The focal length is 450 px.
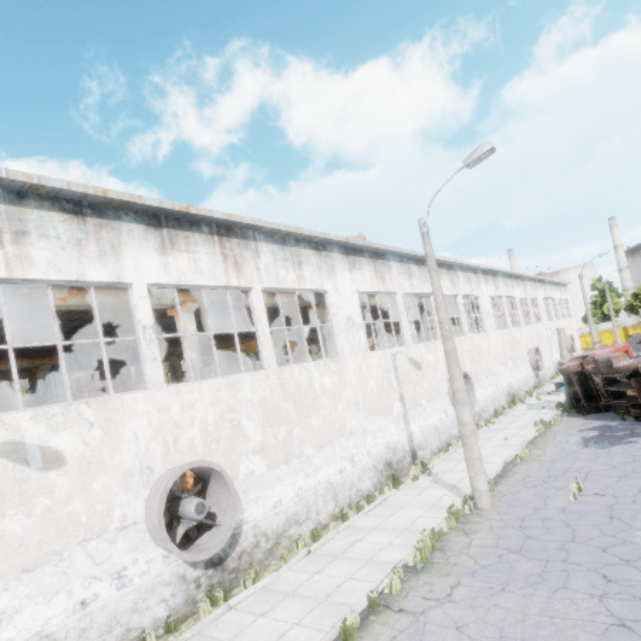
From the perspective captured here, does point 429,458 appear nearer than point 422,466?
No

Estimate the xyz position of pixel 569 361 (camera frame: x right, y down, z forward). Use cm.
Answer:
(1385, 242, 2578)

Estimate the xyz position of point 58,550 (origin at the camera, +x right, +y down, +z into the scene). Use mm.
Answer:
(-5026, 4431, 8204)

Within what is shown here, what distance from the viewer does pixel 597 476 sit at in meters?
14.3

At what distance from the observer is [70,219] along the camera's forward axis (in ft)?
33.2

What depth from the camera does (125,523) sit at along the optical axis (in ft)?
30.5

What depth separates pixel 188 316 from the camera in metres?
15.6

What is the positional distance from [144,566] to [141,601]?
705 mm

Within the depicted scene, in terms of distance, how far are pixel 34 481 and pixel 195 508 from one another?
335 cm

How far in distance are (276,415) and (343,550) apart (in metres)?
4.28

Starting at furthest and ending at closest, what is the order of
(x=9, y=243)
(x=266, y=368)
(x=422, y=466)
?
(x=422, y=466), (x=266, y=368), (x=9, y=243)

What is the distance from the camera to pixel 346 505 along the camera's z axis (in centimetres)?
1530

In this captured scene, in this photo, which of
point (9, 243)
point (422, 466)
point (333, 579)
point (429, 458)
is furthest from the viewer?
point (429, 458)

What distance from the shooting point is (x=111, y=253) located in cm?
1071

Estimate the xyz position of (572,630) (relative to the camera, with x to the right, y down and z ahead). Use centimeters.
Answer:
(414, 512, 720)

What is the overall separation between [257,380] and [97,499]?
5567 mm

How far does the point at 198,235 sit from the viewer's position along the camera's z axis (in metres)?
13.0

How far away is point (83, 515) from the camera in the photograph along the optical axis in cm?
870

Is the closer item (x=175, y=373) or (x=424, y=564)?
(x=424, y=564)

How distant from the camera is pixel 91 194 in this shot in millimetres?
10230

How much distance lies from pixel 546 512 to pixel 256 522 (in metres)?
7.96

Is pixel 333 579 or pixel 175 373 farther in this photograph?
pixel 175 373

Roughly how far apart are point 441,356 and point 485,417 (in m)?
6.29
